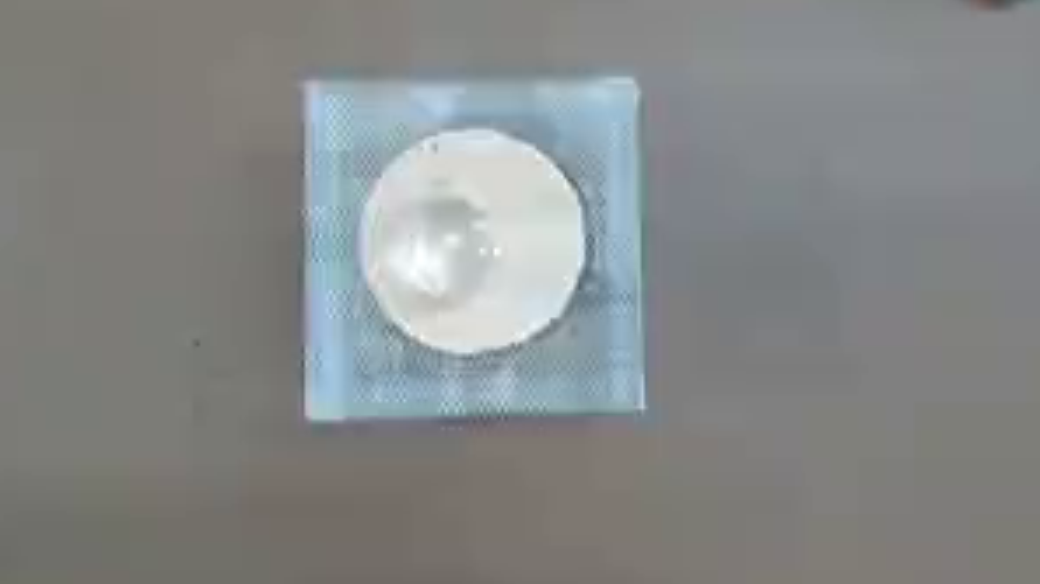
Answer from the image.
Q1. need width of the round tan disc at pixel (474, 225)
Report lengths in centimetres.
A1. 8.1 cm.

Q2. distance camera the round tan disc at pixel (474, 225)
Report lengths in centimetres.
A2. 49.8 cm.

